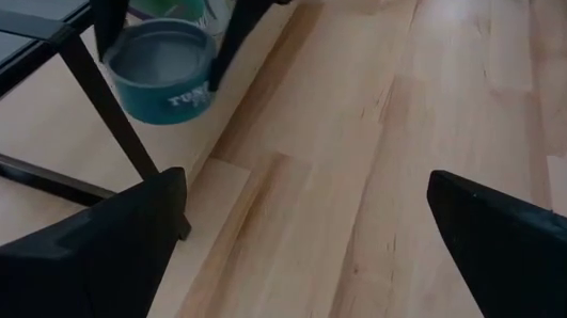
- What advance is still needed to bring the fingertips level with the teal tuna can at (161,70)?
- 10.3 cm
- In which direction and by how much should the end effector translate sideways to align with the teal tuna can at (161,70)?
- left by 8.2 cm
